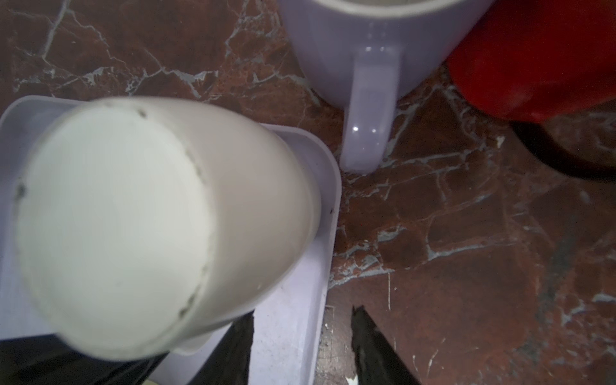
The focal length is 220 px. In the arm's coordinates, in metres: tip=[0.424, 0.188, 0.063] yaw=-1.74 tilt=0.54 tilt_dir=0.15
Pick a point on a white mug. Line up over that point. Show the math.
White mug: at (167, 205)
Where the gripper would land: (310, 280)
Gap right in the image ≈ -0.016 m
Gap up in the image ≈ 0.046 m
Image right, in the arm's axes = (cos(yaw), sin(yaw)) = (cos(-1.74), sin(-1.74)) = (-0.168, -0.986)
Image up, in the arm's axes = (-sin(yaw), cos(yaw)) = (0.986, -0.168)
Move = gap right · image right + gap up · image up = -0.016 · (-0.168, -0.986) + 0.046 · (0.986, -0.168) = (0.048, 0.008) m
New position = tip + move = (0.424, 0.188) + (0.048, 0.008) = (0.472, 0.196) m
Length of the move = √(0.048² + 0.008²) = 0.049 m
Lined up to begin with (within 0.02 m)? 0.049 ≥ 0.02, so no
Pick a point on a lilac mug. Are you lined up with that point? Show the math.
Lilac mug: at (366, 51)
Where the gripper would land: (310, 280)
Gap right in the image ≈ 0.027 m
Gap up in the image ≈ 0.092 m
Image right, in the arm's axes = (cos(yaw), sin(yaw)) = (cos(-1.74), sin(-1.74)) = (-0.168, -0.986)
Image up, in the arm's axes = (-sin(yaw), cos(yaw)) = (0.986, -0.168)
Move = gap right · image right + gap up · image up = 0.027 · (-0.168, -0.986) + 0.092 · (0.986, -0.168) = (0.086, -0.042) m
New position = tip + move = (0.424, 0.188) + (0.086, -0.042) = (0.510, 0.146) m
Length of the move = √(0.086² + (-0.042)²) = 0.096 m
Lined up (within 0.02 m)? 0.096 ≥ 0.02, so no
